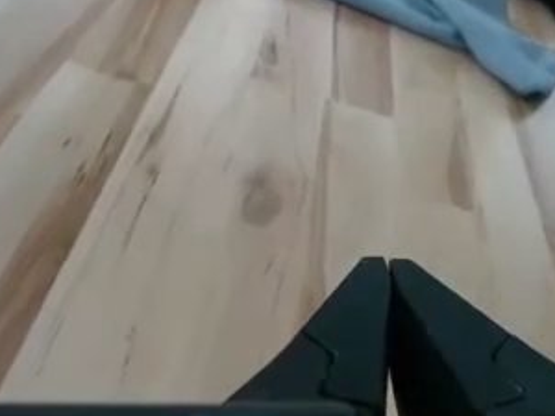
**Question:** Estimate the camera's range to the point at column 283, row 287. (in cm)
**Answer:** Roughly 24.4cm.

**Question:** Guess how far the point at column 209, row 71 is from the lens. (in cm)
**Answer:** 33.6cm.

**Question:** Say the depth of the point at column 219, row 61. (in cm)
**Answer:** It's about 34.5cm away.

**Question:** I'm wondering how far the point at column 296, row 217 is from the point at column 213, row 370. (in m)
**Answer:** They're about 0.087m apart.

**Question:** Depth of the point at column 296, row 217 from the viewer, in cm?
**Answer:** The depth is 27.3cm.

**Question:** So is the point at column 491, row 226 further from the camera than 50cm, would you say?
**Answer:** no

